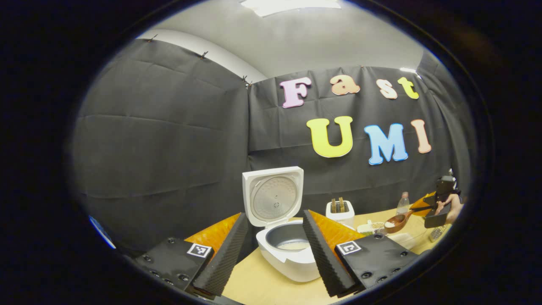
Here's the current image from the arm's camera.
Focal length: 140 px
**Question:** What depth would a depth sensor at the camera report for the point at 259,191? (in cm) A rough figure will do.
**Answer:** about 49 cm

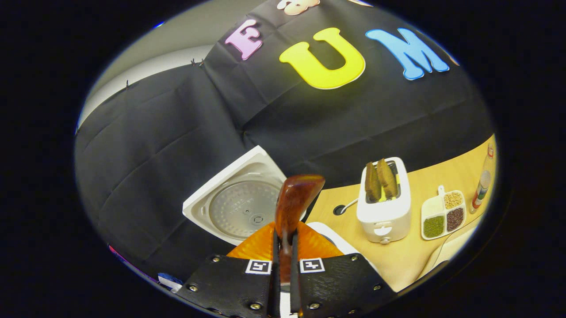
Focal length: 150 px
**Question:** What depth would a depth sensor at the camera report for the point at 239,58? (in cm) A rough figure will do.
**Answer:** about 56 cm

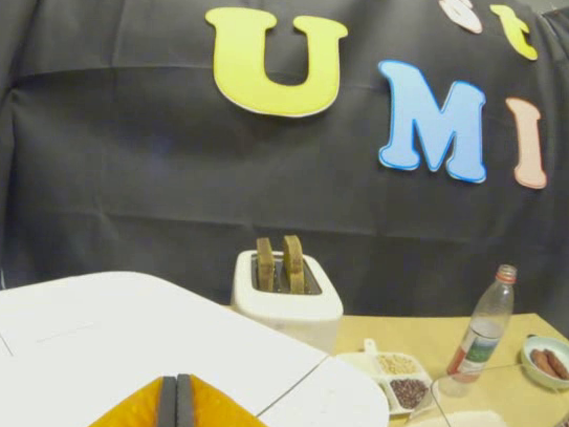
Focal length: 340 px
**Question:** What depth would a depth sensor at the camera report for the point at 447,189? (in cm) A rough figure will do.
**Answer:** about 82 cm

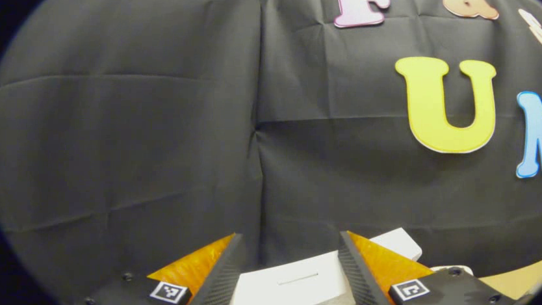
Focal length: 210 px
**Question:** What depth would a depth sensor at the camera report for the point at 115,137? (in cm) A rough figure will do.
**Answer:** about 45 cm

